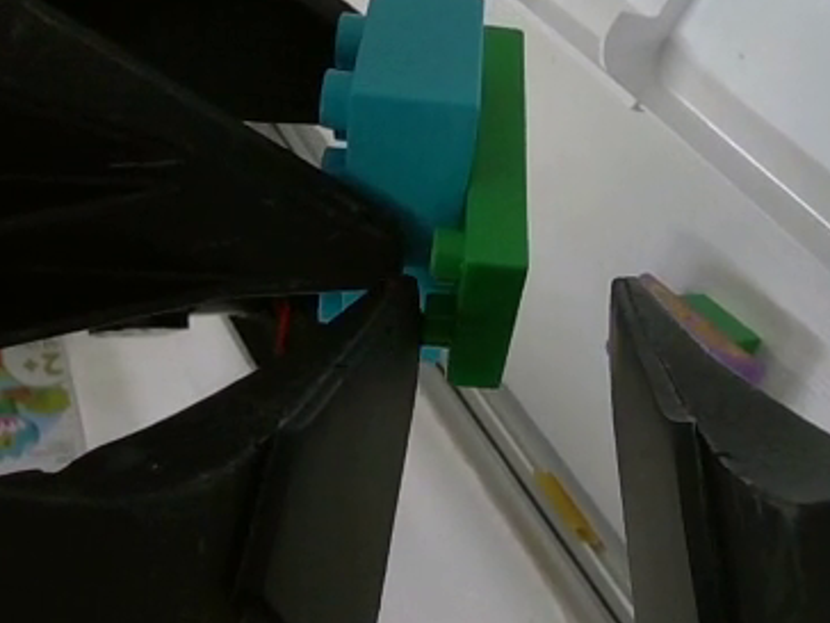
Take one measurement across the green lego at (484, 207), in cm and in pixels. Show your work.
Actual size ≈ 6.3 cm
Edges: (465, 384), (505, 30)
Size in pixels = √((505 − 465)² + (384 − 30)²) = 356 px
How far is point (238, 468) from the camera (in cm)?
7.0
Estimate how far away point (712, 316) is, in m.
0.353
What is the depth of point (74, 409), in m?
0.822
